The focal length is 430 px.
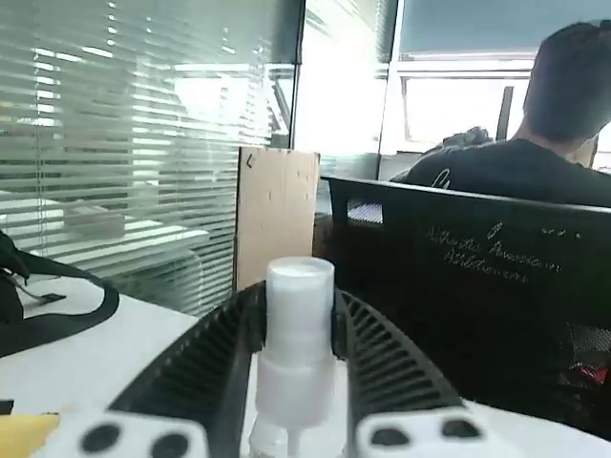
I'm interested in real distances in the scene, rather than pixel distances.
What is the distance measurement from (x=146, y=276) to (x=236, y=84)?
57.6 cm

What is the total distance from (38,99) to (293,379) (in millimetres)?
875

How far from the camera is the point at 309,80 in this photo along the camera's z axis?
1505 millimetres

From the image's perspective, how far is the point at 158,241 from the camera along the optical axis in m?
1.059

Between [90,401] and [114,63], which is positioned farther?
[114,63]

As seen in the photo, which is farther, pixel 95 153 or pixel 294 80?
pixel 294 80

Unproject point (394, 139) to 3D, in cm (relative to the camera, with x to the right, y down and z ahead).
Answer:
(43.5, -48.1, 231.1)

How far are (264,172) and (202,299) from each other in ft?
1.330

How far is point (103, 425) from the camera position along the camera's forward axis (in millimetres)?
74

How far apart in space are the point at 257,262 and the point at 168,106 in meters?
0.512

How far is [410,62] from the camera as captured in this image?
2.271 meters

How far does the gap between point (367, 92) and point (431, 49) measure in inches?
23.44

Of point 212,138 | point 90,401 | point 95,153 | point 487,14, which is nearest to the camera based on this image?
point 90,401

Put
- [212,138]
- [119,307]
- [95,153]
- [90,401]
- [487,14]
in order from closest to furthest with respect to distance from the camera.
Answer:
[90,401]
[119,307]
[95,153]
[212,138]
[487,14]

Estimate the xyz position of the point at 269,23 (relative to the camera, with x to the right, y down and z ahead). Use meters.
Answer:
(-0.131, -0.618, 1.295)

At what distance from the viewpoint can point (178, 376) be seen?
91mm

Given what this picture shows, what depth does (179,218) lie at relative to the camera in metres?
1.101

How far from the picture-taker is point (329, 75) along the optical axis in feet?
5.301

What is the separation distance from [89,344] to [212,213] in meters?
0.657

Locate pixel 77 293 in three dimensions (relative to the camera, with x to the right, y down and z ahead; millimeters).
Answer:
(-395, 107, 724)

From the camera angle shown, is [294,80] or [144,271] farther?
[294,80]

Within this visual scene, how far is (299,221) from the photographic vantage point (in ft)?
4.884

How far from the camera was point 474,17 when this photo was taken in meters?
2.120
